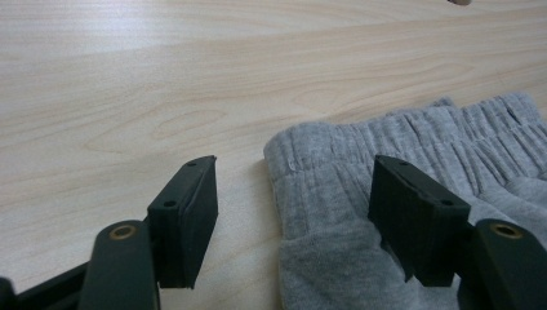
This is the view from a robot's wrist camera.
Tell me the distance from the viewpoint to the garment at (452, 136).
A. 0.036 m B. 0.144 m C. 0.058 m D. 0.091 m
B.
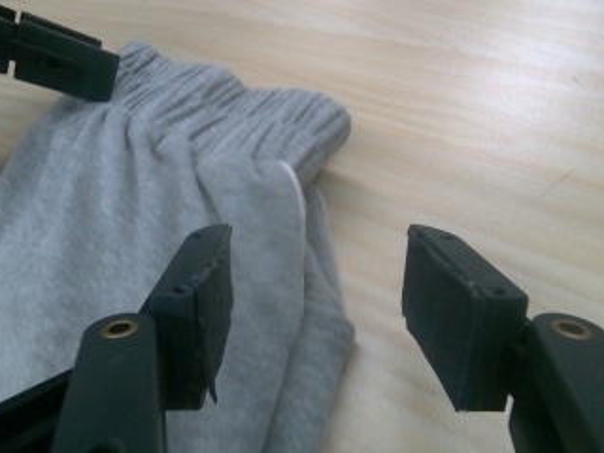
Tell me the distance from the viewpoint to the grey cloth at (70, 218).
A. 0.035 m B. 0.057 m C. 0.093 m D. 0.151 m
D.
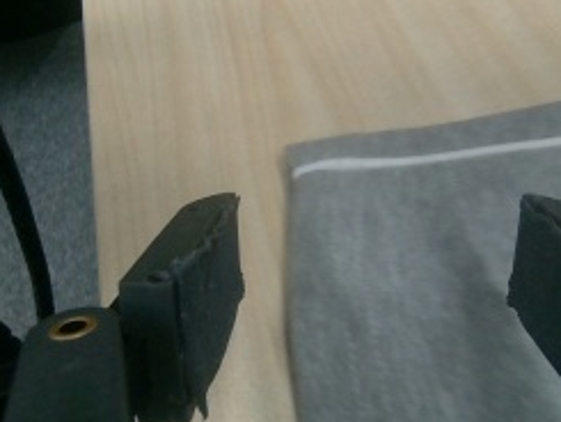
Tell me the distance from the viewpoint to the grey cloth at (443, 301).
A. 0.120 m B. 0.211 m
A.
